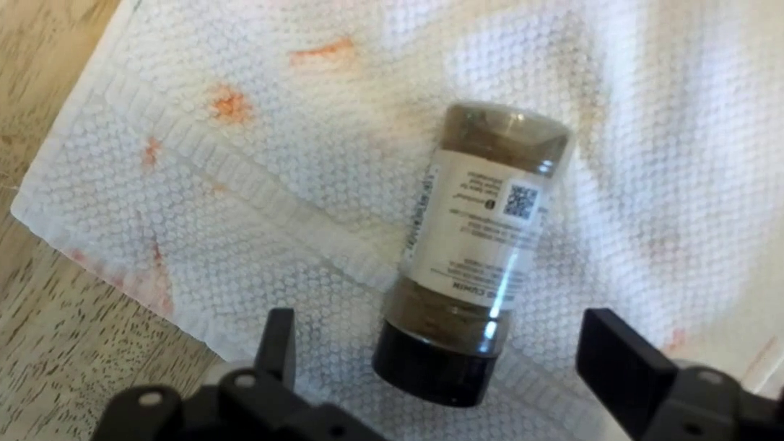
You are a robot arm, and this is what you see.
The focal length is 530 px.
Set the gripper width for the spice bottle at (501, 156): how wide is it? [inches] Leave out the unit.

2

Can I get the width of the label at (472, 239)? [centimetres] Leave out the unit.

4

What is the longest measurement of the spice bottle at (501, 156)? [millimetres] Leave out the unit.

109

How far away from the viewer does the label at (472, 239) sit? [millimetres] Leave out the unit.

186

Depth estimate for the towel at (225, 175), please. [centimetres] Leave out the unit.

22

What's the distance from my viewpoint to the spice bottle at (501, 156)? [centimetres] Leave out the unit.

18

